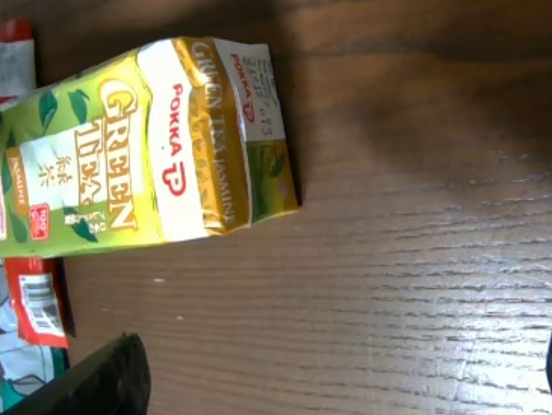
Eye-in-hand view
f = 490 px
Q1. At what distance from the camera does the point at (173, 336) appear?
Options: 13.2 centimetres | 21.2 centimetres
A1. 21.2 centimetres

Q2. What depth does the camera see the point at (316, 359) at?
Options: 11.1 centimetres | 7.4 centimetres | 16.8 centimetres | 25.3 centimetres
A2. 16.8 centimetres

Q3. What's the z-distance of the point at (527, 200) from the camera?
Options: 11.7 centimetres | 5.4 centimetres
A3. 11.7 centimetres

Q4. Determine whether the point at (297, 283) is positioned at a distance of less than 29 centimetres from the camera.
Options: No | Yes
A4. Yes

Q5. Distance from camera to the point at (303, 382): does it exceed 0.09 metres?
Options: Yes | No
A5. Yes

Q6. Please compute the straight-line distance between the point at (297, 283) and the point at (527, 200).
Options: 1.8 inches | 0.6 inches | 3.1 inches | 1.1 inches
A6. 3.1 inches

